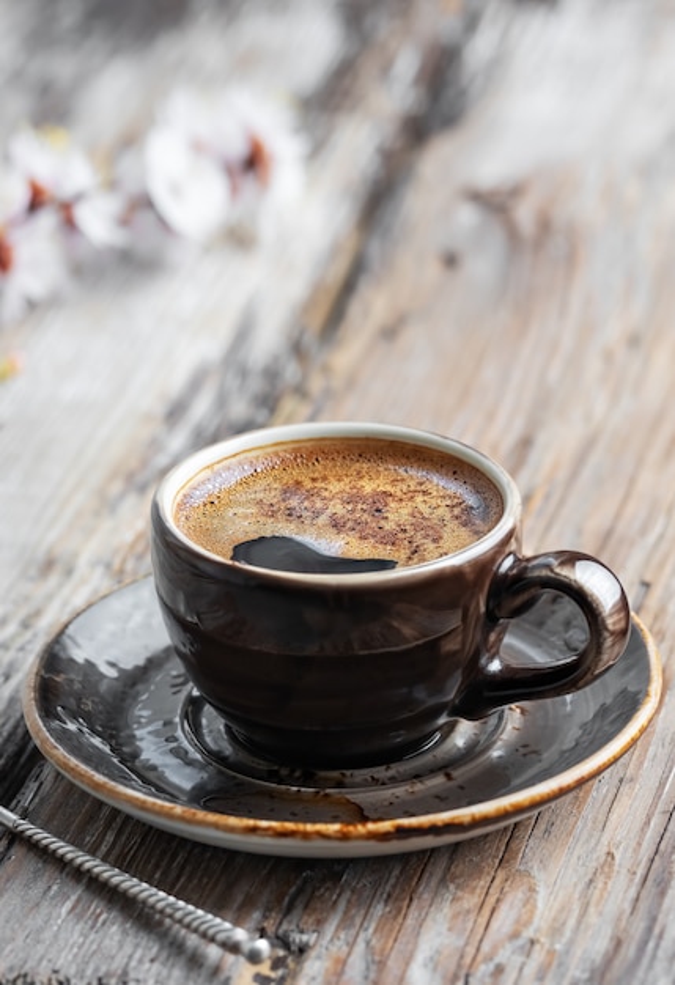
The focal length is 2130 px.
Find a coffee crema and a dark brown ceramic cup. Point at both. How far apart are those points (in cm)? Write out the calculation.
Coffee crema: at (337, 504), depth: about 49.8 cm
Dark brown ceramic cup: at (368, 627), depth: about 44.9 cm
Offset across the image: about 2.6 cm
Depth offset = 49.8 - 44.9 = 4.9 cm
Straight-line distance = sqrt(offset across the image^2 + depth offset^2) = sqrt(2.6^2 + 4.9^2) = 5.5 cm
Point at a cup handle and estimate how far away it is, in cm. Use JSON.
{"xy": [518, 600], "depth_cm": 46.5}
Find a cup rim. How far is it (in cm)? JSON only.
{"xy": [339, 430], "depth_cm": 52.3}
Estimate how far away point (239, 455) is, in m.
0.52
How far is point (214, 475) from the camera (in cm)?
51.0
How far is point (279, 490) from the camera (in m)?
0.51
